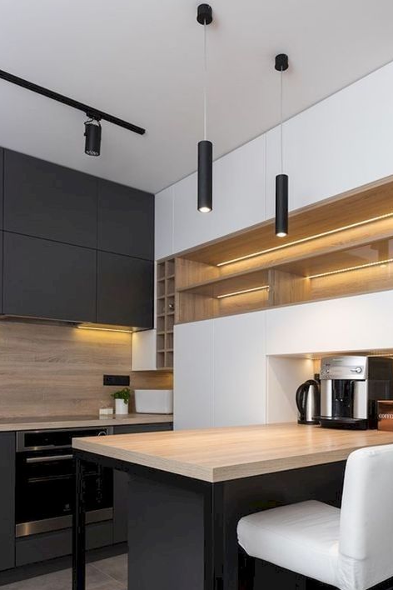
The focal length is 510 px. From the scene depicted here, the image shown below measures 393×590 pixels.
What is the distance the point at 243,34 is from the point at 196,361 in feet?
6.46

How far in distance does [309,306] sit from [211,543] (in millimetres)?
1717

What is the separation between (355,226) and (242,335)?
0.91 m

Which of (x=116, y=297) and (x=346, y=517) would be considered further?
(x=116, y=297)

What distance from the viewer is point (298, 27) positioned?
2.32 metres

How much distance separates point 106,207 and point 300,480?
2537 mm

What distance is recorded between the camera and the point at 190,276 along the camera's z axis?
388 centimetres

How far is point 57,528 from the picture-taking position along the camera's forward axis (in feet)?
9.70

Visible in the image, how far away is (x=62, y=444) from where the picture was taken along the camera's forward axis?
122 inches

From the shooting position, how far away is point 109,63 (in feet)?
8.37

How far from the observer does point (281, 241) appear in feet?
10.9

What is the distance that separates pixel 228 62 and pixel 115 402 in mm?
2521

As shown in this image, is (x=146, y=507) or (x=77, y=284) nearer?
(x=146, y=507)

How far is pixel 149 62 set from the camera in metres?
2.54

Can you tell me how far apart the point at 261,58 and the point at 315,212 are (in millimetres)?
803

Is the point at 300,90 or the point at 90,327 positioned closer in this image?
the point at 300,90

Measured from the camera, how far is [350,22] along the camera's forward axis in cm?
230

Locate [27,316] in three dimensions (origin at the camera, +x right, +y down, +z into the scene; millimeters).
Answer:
(-1109, 147, 3334)

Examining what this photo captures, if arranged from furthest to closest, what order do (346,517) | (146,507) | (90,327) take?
(90,327)
(146,507)
(346,517)

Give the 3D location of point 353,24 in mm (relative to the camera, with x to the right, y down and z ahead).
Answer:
(661, -1122, 2306)

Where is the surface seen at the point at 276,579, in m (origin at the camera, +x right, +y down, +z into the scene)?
(0.32, 1.13, 1.89)

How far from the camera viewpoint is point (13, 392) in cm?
352

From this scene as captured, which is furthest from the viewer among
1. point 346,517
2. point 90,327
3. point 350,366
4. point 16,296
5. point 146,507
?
point 90,327
